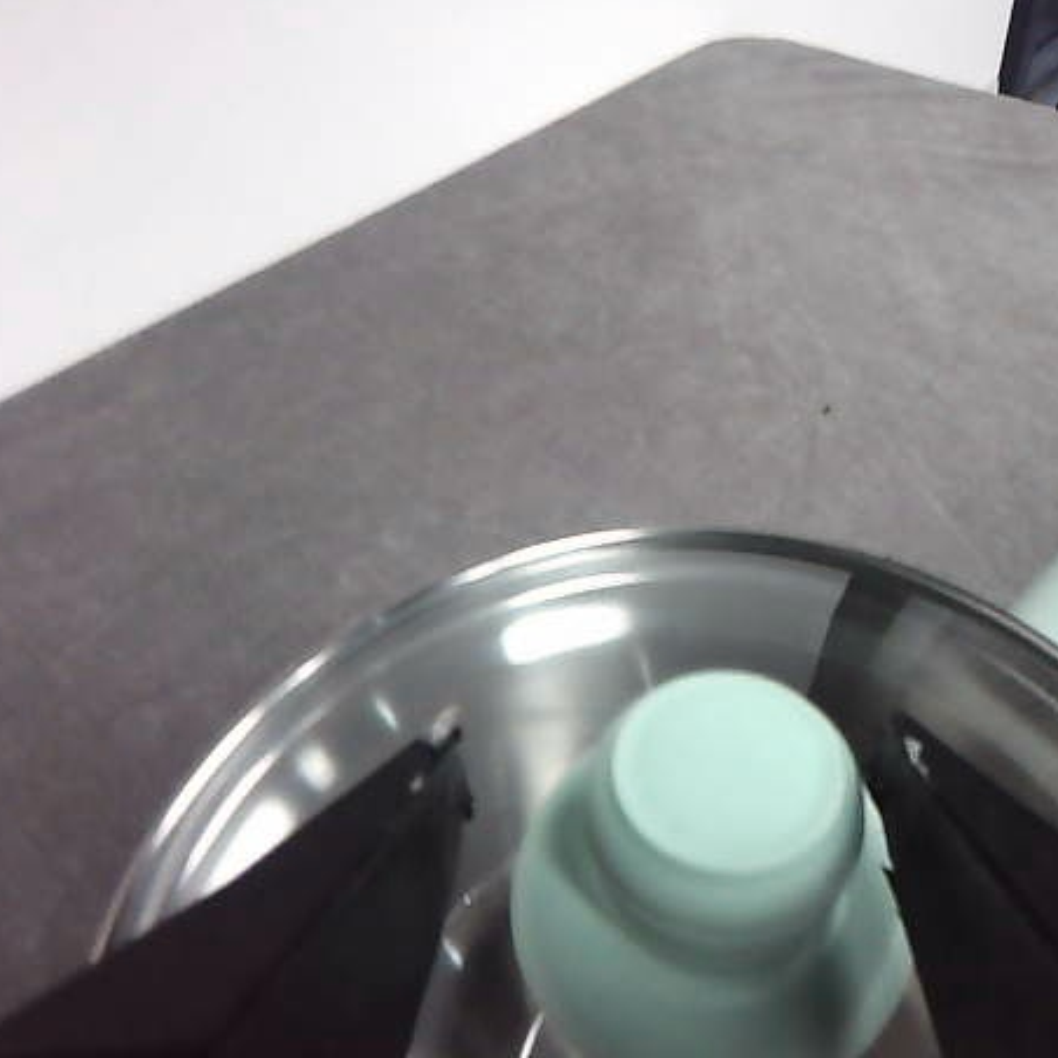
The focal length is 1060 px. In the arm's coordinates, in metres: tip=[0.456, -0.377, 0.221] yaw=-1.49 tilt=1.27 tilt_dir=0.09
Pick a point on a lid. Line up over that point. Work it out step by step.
Lid: at (546, 637)
Going straight down, the gripper lands at: (683, 752)
Gap right in the image ≈ -0.026 m
Gap up in the image ≈ 0.060 m
Image right, in the arm's axes = (cos(yaw), sin(yaw)) = (cos(-1.49), sin(-1.49)) = (0.081, -0.997)
Image up, in the arm's axes = (-sin(yaw), cos(yaw)) = (0.997, 0.081)
Move = gap right · image right + gap up · image up = -0.026 · (0.081, -0.997) + 0.060 · (0.997, 0.081) = (0.058, 0.031) m
New position = tip + move = (0.456, -0.377) + (0.058, 0.031) = (0.514, -0.346) m
Distance to move = √(0.058² + 0.031²) = 0.066 m
Lined up before the move (within 0.02 m)? 0.066 ≥ 0.02, so no
